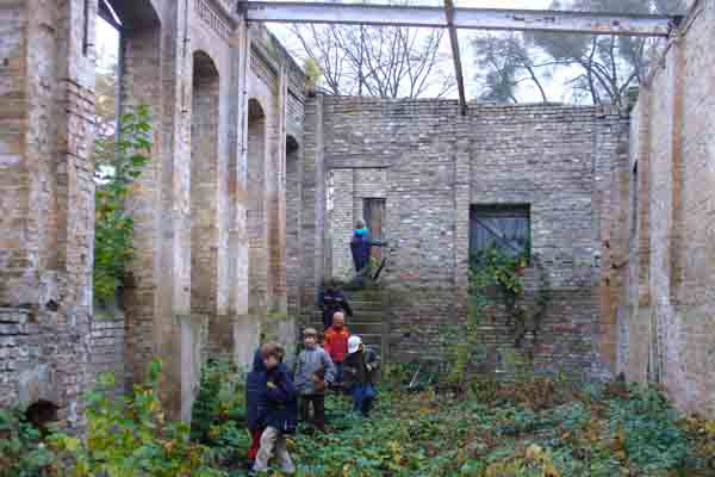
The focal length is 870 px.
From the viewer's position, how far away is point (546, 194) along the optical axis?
17.4 m

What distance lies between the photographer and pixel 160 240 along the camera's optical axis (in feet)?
33.7

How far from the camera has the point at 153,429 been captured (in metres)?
8.05

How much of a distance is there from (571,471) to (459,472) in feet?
3.87

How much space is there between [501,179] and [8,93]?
38.7 ft

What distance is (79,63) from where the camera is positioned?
7816 mm

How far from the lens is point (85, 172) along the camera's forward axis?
314 inches

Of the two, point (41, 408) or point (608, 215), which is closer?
point (41, 408)

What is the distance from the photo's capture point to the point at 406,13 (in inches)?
527

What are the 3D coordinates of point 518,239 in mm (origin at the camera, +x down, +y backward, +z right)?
(12, -17672, 3283)

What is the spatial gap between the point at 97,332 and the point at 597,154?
36.4 ft

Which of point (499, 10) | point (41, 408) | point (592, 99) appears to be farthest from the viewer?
point (592, 99)

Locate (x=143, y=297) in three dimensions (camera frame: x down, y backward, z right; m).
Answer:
(0.69, -10.14, -2.50)

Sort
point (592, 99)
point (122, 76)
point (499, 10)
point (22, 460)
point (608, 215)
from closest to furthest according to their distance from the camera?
point (22, 460), point (122, 76), point (499, 10), point (608, 215), point (592, 99)

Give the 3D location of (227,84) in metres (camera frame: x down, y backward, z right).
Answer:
(-2.28, -12.82, -1.92)

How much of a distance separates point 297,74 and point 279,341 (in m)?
5.33

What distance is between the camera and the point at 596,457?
9.33 metres

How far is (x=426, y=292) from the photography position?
17.5 m

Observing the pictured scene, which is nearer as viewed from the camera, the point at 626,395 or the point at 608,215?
the point at 626,395

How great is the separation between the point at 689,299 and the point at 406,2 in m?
20.1

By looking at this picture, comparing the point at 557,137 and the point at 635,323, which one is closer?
the point at 635,323

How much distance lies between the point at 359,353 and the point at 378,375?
12.5 ft

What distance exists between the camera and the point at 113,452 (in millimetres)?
6586
